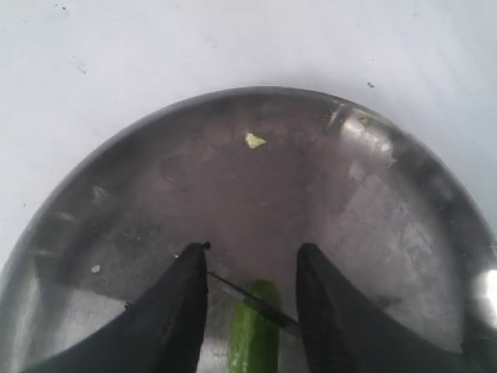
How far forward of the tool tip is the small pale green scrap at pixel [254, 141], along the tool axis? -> Roughly 100 mm
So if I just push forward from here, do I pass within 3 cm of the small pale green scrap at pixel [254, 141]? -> Yes
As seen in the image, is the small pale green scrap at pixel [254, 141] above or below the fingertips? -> Above
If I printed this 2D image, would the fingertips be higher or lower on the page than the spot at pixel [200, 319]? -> Higher
